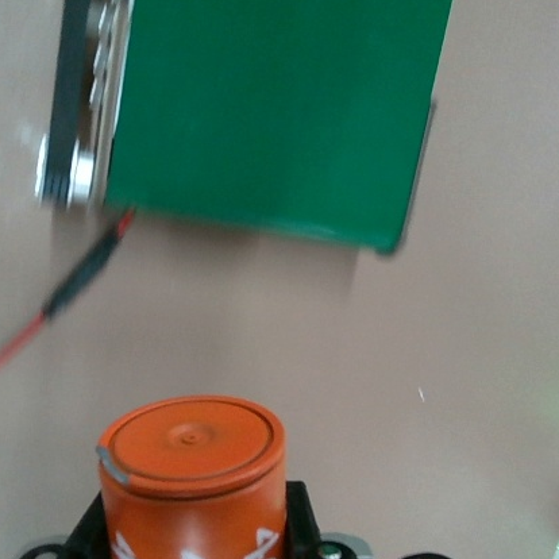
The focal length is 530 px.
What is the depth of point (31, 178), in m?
0.268
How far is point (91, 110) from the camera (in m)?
0.216
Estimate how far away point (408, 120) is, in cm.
25.6
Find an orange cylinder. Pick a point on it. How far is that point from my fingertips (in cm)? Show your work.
Where the fingertips would meet: at (204, 508), depth ~ 16.4 cm
Orange cylinder: at (189, 466), depth ~ 11.3 cm
Forward = object depth - fingertip depth = 11.3 - 16.4 = -5.1 cm
Right of the fingertips ~ 0.0 cm
Down from the fingertips ~ -2.9 cm
Total distance = sqrt(forward**2 + right**2 + down**2) = sqrt((-5.1)**2 + 0.0**2 + (-2.9)**2) = 5.9 cm
